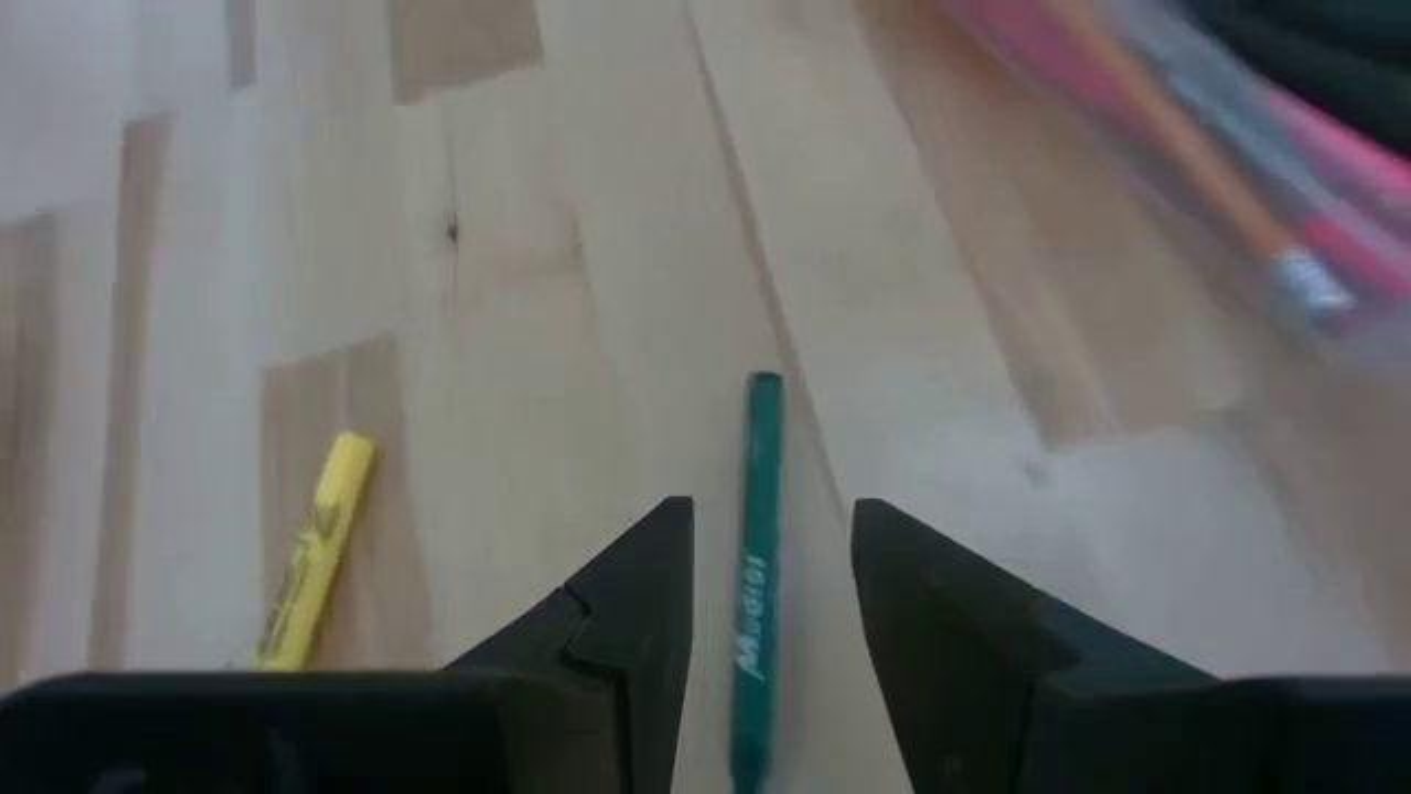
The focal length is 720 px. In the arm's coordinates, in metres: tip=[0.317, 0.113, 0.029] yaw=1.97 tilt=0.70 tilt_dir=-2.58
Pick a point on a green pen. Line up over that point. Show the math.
Green pen: at (755, 578)
Going straight down, the gripper lands at: (788, 559)
Offset right in the picture ≈ -0.006 m
Offset up in the picture ≈ -0.004 m
Picture right, in the arm's axes = (cos(yaw), sin(yaw)) = (cos(1.97), sin(1.97)) = (-0.389, 0.921)
Picture up, in the arm's axes = (-sin(yaw), cos(yaw)) = (-0.921, -0.389)
Move = offset right × picture right + offset up × picture up = -0.006 × (-0.389, 0.921) + (-0.004) × (-0.921, -0.389) = (0.006, -0.004) m
Target = tip + move = (0.317, 0.113) + (0.006, -0.004) = (0.323, 0.109) m
Length of the move = √(0.006² + (-0.004)²) = 0.007 m
Lined up already (within 0.02 m)? 0.007 < 0.02, so yes
